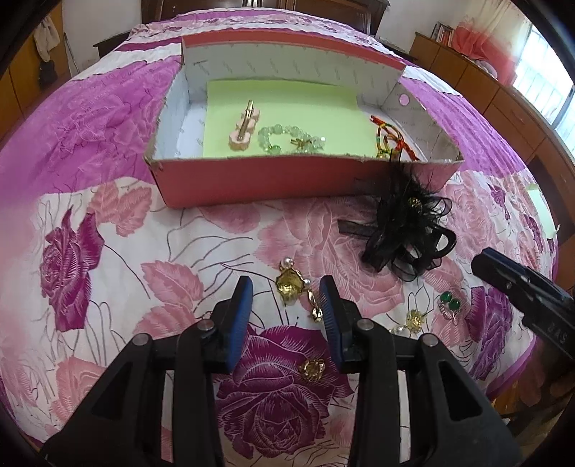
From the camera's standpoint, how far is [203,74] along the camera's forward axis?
0.187 meters

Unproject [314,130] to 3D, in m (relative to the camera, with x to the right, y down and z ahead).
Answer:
(0.031, -0.101, 0.207)

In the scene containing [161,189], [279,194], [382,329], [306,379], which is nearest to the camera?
[382,329]

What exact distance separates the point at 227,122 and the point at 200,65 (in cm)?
8.0

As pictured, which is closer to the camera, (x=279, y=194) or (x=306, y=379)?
(x=306, y=379)

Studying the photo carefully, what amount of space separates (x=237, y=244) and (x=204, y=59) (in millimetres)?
199

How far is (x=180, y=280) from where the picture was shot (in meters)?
0.118

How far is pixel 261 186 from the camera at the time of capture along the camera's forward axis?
138mm

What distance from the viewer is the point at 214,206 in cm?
14.8

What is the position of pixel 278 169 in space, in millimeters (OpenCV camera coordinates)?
(-3, -35, 125)

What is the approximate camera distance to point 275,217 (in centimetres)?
15.0

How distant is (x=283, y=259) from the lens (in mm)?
137

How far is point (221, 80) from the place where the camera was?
20.2 cm

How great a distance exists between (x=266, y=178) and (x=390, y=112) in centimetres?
24.7

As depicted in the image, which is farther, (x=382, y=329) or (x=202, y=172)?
(x=202, y=172)

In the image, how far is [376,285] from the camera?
0.446 ft

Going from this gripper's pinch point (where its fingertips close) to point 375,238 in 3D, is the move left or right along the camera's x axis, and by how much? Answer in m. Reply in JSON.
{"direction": "right", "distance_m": 0.059}

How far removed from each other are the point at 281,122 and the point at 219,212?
12.1 centimetres

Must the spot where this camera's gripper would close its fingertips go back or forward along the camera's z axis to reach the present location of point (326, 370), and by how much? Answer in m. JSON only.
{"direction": "back", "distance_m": 0.025}

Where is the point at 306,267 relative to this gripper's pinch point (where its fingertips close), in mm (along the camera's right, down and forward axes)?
(14, -11, 5)

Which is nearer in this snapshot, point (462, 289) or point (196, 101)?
point (462, 289)

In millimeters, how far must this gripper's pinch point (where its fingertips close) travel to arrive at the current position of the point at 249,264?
24

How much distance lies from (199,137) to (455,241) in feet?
0.737

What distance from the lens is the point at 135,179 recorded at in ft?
0.464

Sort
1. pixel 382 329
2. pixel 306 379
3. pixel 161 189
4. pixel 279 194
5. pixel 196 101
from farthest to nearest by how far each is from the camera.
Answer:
pixel 196 101, pixel 279 194, pixel 161 189, pixel 306 379, pixel 382 329

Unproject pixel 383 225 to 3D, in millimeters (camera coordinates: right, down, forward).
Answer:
(65, -3, 133)

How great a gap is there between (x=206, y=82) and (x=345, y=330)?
0.865ft
